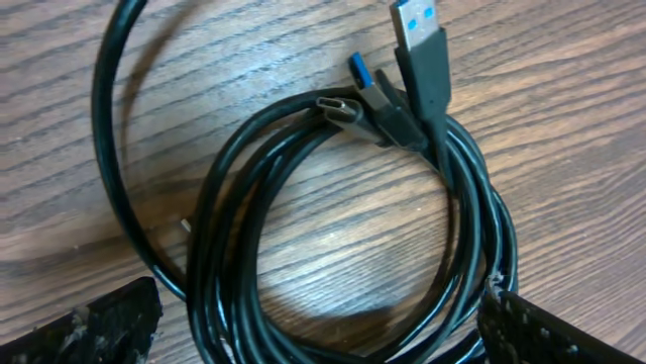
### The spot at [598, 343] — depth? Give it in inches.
roughly 2.5 inches

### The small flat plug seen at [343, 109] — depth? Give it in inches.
roughly 4.0 inches

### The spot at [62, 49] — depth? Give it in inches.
roughly 4.1 inches

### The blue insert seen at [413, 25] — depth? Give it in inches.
roughly 3.4 inches

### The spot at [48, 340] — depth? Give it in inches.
roughly 2.4 inches

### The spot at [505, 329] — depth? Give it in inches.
roughly 3.2 inches

